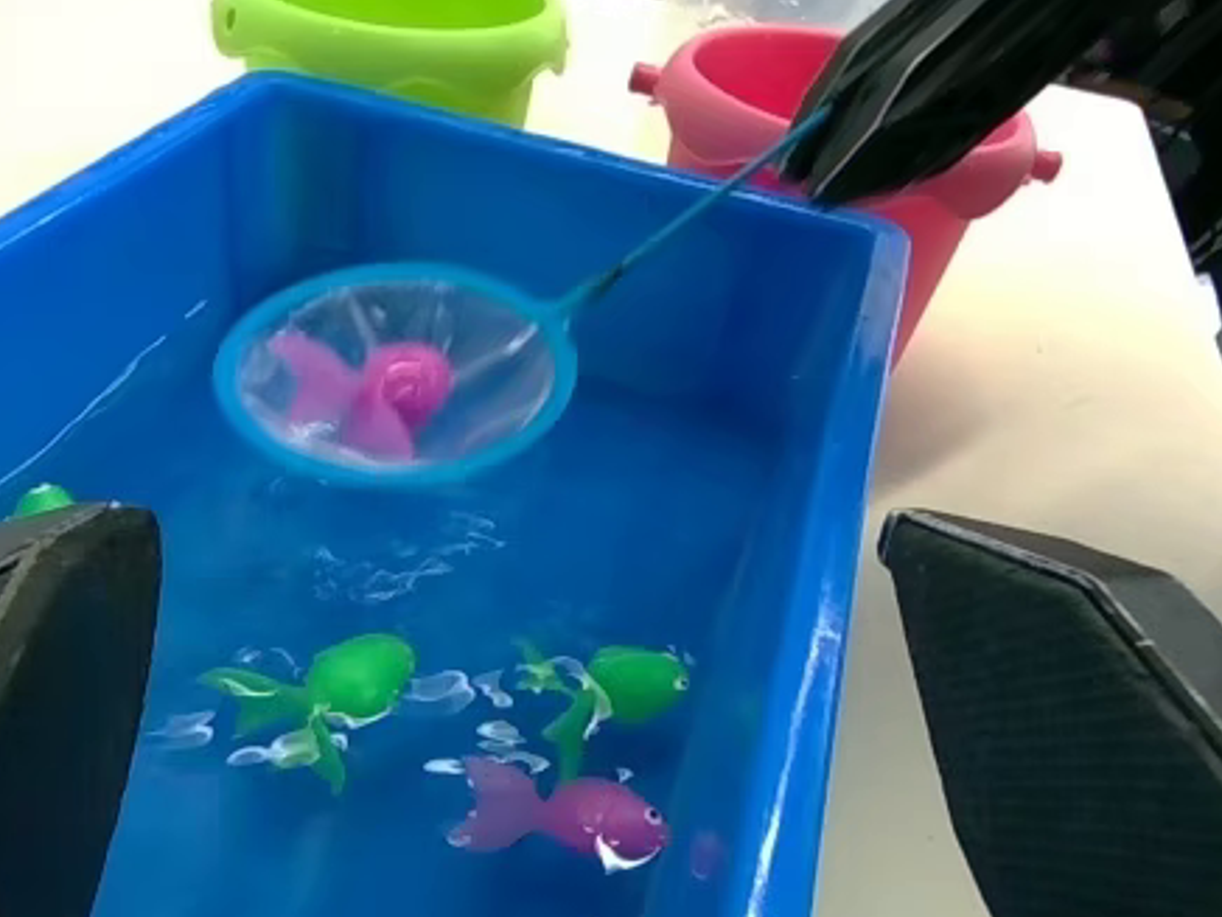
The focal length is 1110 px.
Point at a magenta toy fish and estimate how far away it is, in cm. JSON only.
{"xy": [606, 823], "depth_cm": 20.9}
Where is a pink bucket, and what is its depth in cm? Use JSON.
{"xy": [710, 107], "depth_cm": 28.3}
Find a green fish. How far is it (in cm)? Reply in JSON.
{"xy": [357, 682], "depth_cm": 22.5}
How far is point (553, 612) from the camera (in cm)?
25.3
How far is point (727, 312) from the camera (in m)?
0.284
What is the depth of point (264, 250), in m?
0.339
